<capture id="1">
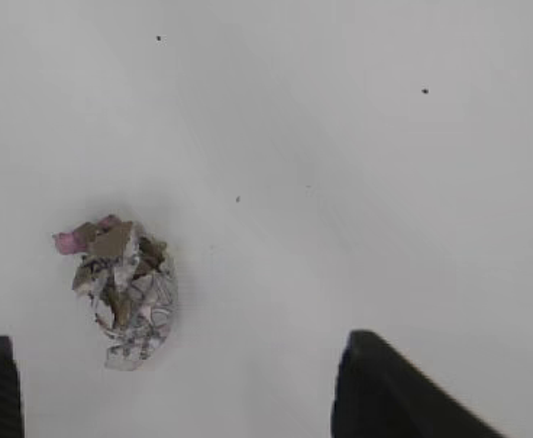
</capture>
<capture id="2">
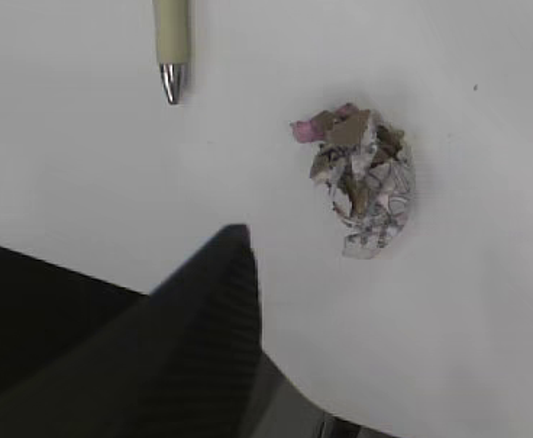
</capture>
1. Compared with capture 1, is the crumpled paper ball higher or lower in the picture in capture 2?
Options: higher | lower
higher
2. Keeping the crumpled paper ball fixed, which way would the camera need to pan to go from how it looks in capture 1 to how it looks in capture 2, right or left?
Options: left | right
left
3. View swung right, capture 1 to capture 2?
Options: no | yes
no
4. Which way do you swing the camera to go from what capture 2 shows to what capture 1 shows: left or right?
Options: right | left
right
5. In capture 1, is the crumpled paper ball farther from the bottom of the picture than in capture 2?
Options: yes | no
no
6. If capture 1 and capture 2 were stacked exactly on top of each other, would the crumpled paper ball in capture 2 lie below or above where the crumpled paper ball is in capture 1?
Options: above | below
above
